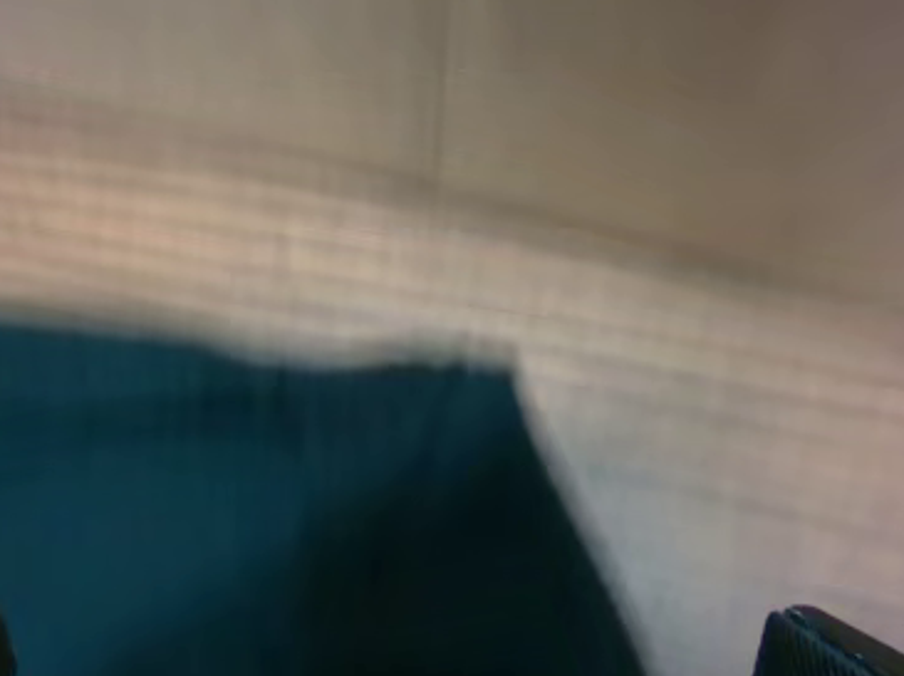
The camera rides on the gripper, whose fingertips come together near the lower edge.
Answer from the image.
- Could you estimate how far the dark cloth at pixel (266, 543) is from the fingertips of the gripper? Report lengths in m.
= 0.094
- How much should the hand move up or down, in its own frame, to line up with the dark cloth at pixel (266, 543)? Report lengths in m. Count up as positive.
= -0.045
